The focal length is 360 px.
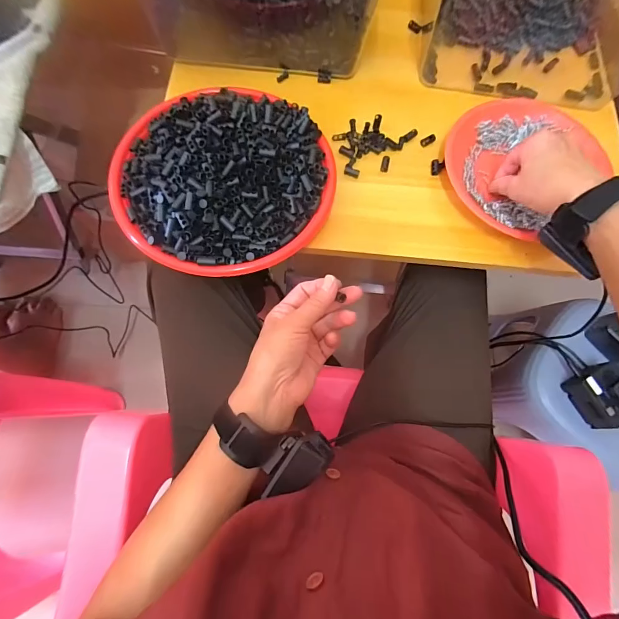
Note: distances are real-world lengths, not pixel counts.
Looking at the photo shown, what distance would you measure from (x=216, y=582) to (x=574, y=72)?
0.711m

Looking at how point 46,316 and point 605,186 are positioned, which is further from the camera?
point 46,316

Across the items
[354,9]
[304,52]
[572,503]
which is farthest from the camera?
[304,52]

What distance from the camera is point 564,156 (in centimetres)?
32.7

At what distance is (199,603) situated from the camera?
0.669 ft

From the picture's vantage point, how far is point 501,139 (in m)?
0.449

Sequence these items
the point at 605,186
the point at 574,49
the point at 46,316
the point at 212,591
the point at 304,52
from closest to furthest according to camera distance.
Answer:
1. the point at 212,591
2. the point at 605,186
3. the point at 304,52
4. the point at 574,49
5. the point at 46,316

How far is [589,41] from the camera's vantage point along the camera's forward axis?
0.505 meters

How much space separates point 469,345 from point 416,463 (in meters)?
0.168

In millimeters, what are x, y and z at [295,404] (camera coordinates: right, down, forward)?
(-12, 81, 303)

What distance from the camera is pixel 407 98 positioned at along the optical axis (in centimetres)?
48.4

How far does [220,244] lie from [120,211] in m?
0.114

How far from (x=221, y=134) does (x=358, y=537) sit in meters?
0.400

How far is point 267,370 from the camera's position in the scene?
28.8 cm

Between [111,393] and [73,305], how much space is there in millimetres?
260

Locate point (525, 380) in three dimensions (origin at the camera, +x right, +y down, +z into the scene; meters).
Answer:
(0.359, 0.117, 0.593)

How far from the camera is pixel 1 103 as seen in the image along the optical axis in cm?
42.5

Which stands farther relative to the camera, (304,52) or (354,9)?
(304,52)

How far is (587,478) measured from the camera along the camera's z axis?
1.116 feet

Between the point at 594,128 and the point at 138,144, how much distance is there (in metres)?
0.589

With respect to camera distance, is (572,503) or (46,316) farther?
(46,316)

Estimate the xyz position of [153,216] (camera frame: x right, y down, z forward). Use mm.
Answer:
(-163, -97, 374)

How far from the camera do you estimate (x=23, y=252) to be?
3.029 feet
